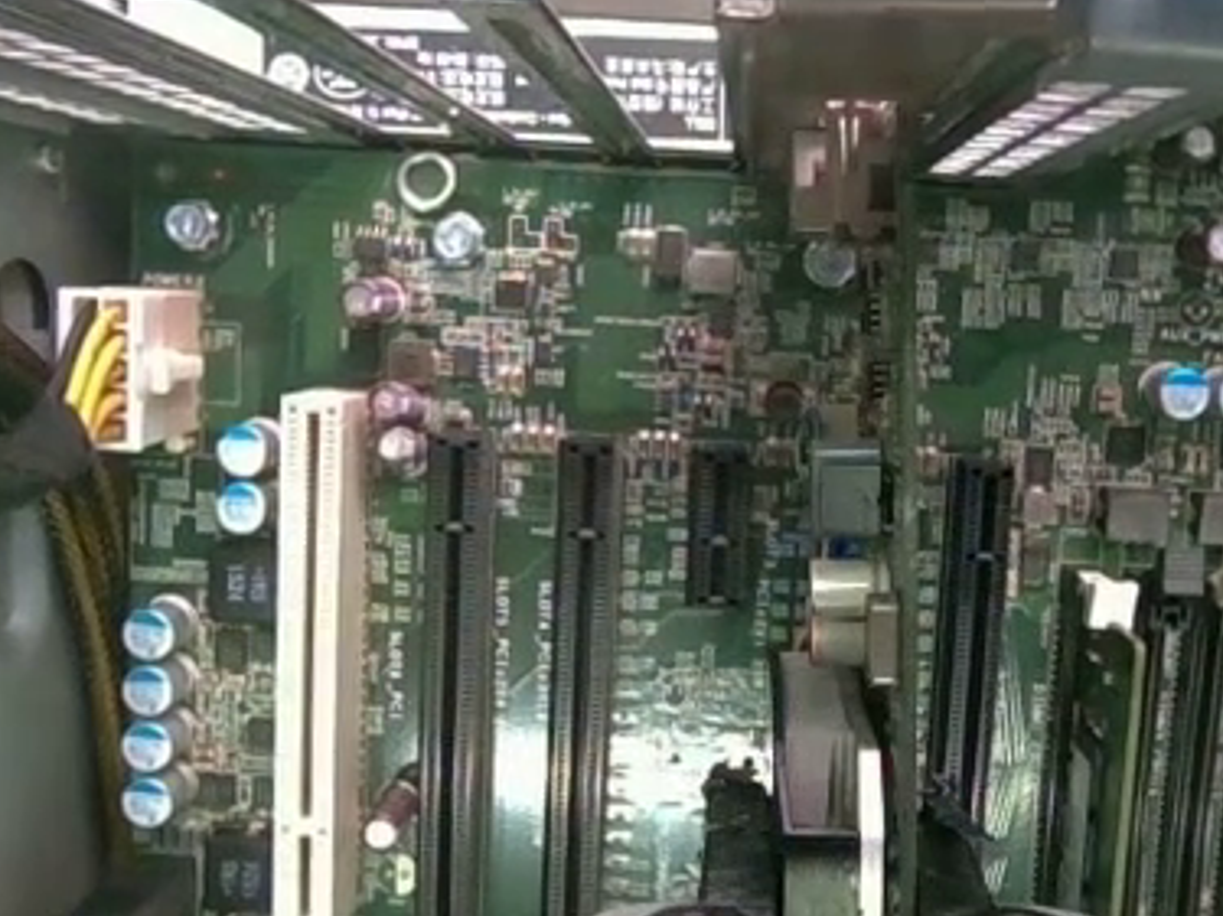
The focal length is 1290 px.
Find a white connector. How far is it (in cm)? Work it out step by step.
Pixel: (324, 513)
Edges: (275, 669), (363, 670)
Size in pixels = √((363 − 275)² + (670 − 669)²) = 88 px
Actual size ≈ 1.3 cm
Distance = focal length × actual size ÷ size in pixels = 1290 × 1.3 ÷ 88 = 19.1 cm
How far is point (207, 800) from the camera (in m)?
0.21
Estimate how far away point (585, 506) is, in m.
0.20
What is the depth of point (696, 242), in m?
0.20
